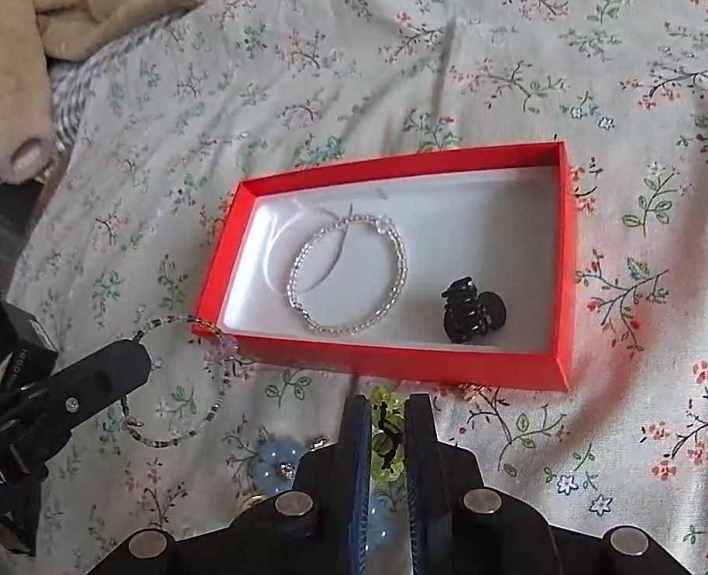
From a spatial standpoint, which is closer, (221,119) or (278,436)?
(278,436)

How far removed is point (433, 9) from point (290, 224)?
0.809 feet

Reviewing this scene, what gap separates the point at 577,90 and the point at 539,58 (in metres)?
0.050

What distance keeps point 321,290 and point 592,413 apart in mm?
142

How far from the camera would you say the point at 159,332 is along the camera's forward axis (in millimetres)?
329

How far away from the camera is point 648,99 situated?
22.7 cm

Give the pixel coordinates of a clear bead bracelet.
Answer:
(348, 274)

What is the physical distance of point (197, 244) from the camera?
0.349m

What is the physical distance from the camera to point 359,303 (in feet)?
0.737

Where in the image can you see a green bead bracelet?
(383, 441)

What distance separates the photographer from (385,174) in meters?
0.232

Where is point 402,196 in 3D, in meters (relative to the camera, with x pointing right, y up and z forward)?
(0.024, 0.045, 0.232)

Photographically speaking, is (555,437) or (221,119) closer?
(555,437)

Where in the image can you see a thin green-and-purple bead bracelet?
[185,377]

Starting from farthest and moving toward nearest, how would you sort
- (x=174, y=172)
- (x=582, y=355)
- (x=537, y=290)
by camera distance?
(x=174, y=172)
(x=582, y=355)
(x=537, y=290)

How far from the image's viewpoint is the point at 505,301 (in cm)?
18.5

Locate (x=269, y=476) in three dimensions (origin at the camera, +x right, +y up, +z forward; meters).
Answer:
(-0.047, -0.103, 0.243)

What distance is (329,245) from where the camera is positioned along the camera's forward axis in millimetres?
249

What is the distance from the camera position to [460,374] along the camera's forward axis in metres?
0.195

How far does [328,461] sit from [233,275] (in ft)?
0.621

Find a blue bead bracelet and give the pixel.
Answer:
(280, 461)

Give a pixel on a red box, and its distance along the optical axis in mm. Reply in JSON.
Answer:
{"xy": [565, 263], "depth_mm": 163}
